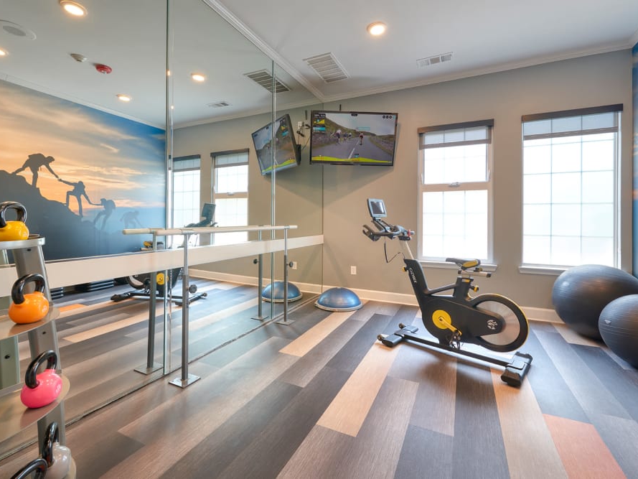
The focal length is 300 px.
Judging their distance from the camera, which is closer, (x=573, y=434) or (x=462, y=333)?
(x=573, y=434)

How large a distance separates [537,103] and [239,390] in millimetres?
4141

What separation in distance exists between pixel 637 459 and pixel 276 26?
12.6ft

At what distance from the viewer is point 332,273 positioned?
4515mm

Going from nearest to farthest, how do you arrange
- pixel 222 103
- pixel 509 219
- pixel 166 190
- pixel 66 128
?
pixel 66 128, pixel 166 190, pixel 222 103, pixel 509 219

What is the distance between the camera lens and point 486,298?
92.5 inches

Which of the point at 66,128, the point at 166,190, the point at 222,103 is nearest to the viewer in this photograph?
the point at 66,128

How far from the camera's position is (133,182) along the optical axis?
190cm

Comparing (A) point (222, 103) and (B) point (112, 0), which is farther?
(A) point (222, 103)

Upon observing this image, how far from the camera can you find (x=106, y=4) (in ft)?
5.61

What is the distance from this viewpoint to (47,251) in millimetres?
1471

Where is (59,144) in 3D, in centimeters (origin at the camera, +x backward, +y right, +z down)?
(-148, -128, -47)

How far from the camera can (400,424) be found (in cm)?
165

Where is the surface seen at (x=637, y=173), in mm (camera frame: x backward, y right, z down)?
(-3014, 3128, -651)

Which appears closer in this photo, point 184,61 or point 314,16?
point 184,61

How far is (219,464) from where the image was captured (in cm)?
135

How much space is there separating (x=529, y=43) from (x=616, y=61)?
0.94 metres

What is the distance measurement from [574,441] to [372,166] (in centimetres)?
338

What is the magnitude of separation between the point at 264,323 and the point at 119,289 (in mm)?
1440

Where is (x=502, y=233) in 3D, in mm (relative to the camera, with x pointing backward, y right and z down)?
(-3592, 2150, -79)

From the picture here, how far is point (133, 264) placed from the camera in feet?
6.09

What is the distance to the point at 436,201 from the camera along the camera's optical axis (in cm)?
395

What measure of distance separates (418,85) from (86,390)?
4491 millimetres
